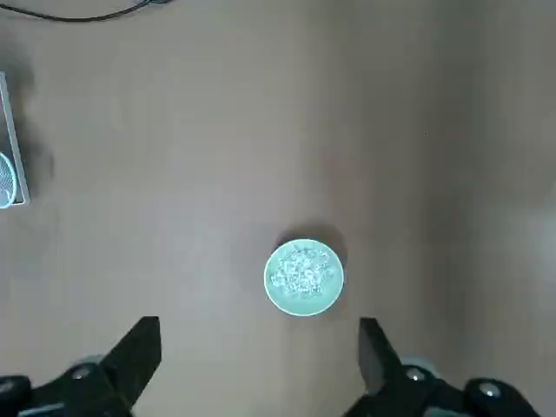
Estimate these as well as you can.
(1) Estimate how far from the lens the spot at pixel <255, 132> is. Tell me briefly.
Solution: Somewhere near 59.5 centimeters.
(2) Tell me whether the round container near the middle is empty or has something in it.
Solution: It has something in it.
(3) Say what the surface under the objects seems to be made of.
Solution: It seems to be made of smooth, slightly reflective metal.
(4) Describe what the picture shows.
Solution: A pale green bowl of clear and white pieces sits on a smooth greyish-brown surface, with two black gripper fingers at the bottom, part of a light-coloured tray or frame with a mesh item at the left, and a dark cable at the top.
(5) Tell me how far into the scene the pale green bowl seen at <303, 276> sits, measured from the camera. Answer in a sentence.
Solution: The camera is 60.2 centimeters from the pale green bowl seen at <303, 276>.
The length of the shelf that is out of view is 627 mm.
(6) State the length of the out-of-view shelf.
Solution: The out-of-view shelf is 627 mm long.
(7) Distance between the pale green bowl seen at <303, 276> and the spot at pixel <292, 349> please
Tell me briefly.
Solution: Roughly 15.0 centimeters.
